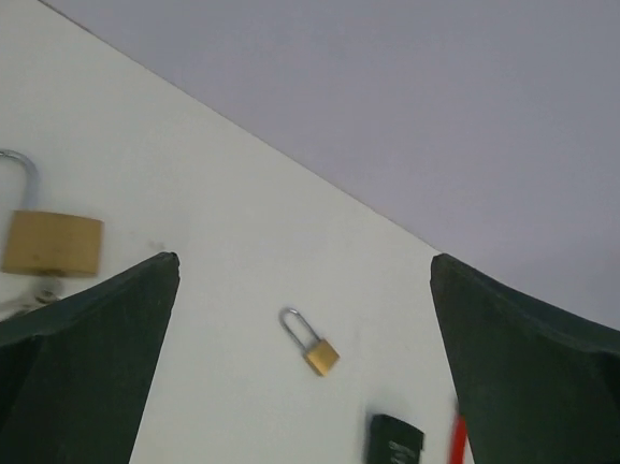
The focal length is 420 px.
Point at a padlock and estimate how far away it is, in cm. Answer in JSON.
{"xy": [321, 356], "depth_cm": 42.0}
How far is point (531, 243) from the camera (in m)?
0.577
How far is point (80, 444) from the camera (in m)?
0.089
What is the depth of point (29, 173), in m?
0.363
